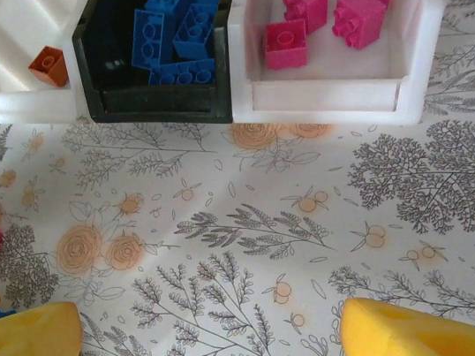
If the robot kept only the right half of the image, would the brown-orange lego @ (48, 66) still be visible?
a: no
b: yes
a
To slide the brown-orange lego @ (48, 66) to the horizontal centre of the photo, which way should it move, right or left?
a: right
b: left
a
